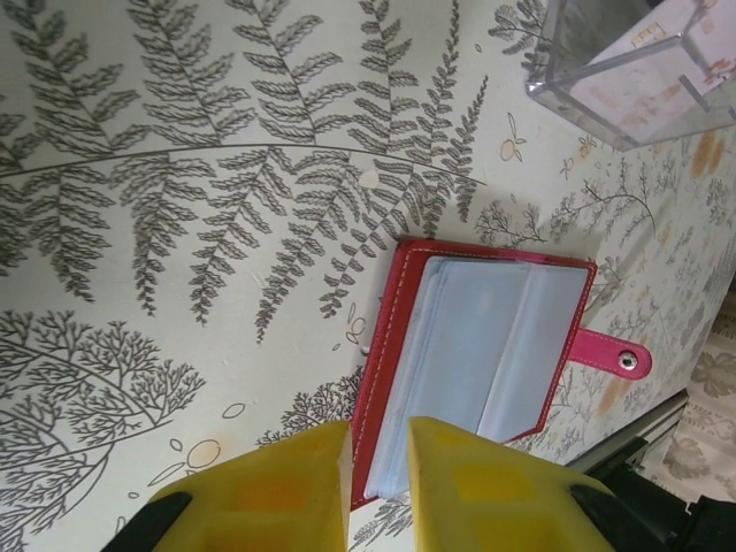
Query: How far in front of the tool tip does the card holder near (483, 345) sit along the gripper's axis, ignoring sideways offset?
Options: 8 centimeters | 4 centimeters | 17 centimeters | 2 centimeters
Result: 8 centimeters
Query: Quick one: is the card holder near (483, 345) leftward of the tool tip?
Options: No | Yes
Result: No
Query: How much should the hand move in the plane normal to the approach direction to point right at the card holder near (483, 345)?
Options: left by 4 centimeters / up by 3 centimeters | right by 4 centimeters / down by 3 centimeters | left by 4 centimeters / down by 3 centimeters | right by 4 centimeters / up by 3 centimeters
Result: right by 4 centimeters / down by 3 centimeters
